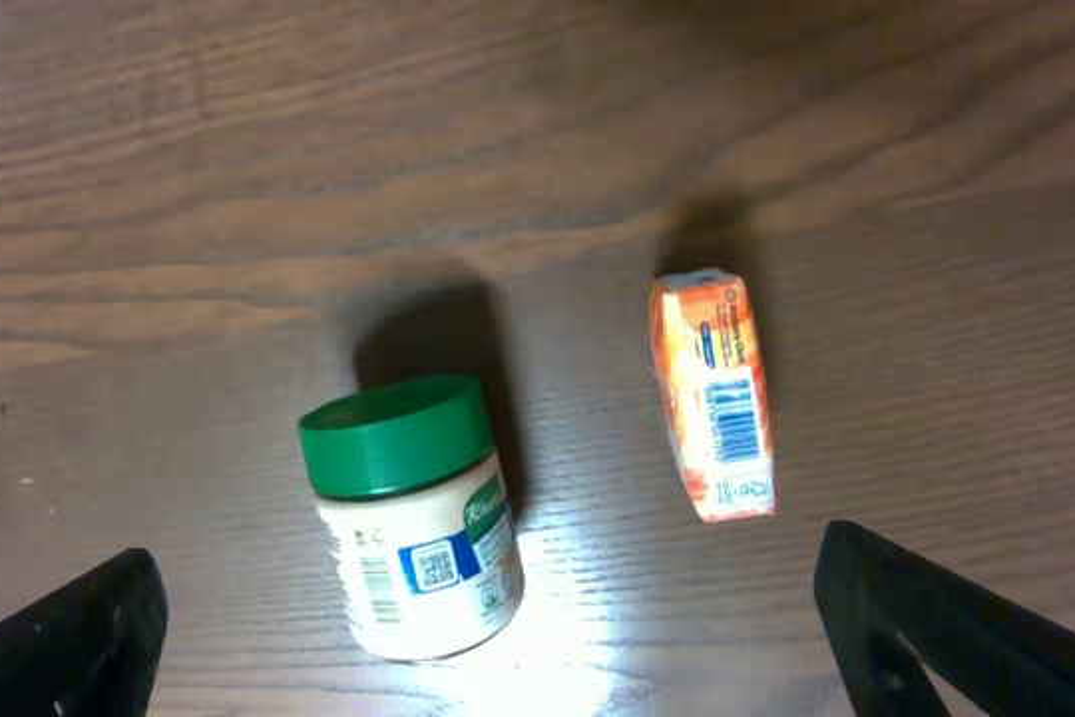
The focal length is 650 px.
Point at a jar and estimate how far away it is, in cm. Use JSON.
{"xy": [397, 441], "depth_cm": 20.0}
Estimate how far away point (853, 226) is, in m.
0.227
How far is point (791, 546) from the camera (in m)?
0.251
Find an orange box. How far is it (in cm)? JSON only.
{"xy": [707, 357], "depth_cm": 19.1}
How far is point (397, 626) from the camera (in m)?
0.209
